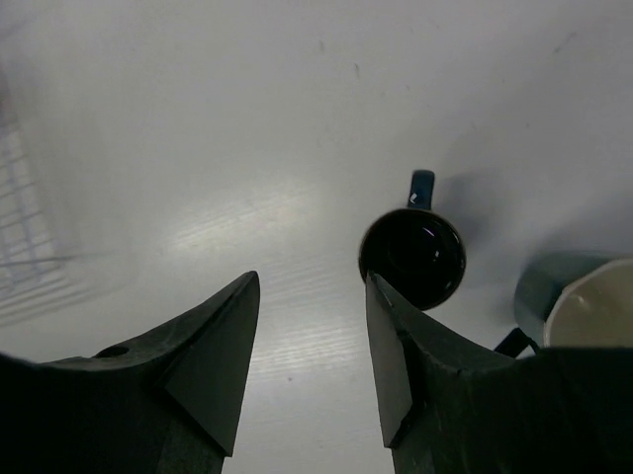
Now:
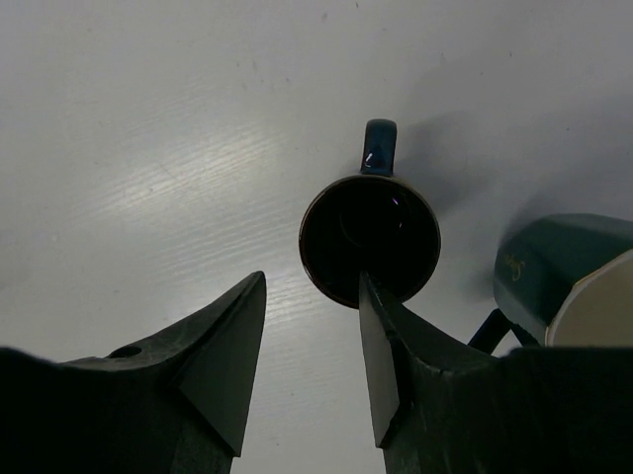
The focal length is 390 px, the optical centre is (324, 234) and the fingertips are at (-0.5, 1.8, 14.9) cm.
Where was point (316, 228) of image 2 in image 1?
[368, 254]
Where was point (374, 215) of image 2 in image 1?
[416, 246]
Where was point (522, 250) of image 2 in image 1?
[535, 276]
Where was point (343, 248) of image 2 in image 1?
[390, 270]
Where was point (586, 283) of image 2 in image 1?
[571, 291]
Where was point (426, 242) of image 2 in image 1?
[455, 267]
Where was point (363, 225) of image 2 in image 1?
[407, 253]
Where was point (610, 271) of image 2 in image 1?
[589, 282]
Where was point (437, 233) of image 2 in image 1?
[464, 257]
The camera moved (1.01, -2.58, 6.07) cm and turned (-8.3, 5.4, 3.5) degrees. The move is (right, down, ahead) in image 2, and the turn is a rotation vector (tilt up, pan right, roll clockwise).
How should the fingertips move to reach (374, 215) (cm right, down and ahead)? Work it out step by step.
In image 1: (416, 246)
Lens distortion: small
With the camera's turn undone = (416, 246) rotated by (8.3, -5.4, -3.5) degrees = (377, 185)
Parallax in y = 185 − 215 = -30 px
Pixels from centre = 185 − 234 = -49 px
Depth = (focal length × move down − pixels from centre × move ahead) / parallax = (390 × (-2.58) − (-49) × 6.07) / (-30) = (-1006.2 − (-297.43)) / (-30) = -708.77 / (-30) = 23.6 cm
Right of the camera = (x − centre x) × depth / focal length = (374 − 324) × 23.6 / 390 = 3.0 cm
Down from the camera = (y − centre y) × depth / focal length = (215 − 234) × 23.6 / 390 = -1.1 cm
From the fingertips = (right, down, depth) − fingertips = (3.0, -1.1, 23.6) − (-0.5, 1.8, 14.9) = (3.5, -2.9, 8.7) cm
Would the fingertips close on that exact spot? no
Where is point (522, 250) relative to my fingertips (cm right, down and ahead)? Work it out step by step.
In image 1: (535, 276)
Lens distortion: small
With the camera's turn undone = (535, 276) rotated by (8.3, -5.4, -3.5) degrees = (490, 207)
Parallax in y = 207 − 250 = -43 px
Pixels from centre = 207 − 234 = -27 px
Depth = (focal length × move down − pixels from centre × move ahead) / parallax = (390 × (-2.58) − (-27) × 6.07) / (-43) = (-1006.2 − (-163.89)) / (-43) = -842.31 / (-43) = 19.6 cm
Right of the camera = (x − centre x) × depth / focal length = (522 − 324) × 19.6 / 390 = 10.0 cm
Down from the camera = (y − centre y) × depth / focal length = (250 − 234) × 19.6 / 390 = 0.8 cm
From the fingertips = (right, down, depth) − fingertips = (10.0, 0.8, 19.6) − (-0.5, 1.8, 14.9) = (10.5, -1.0, 4.7) cm
Would the fingertips close on that exact spot? no
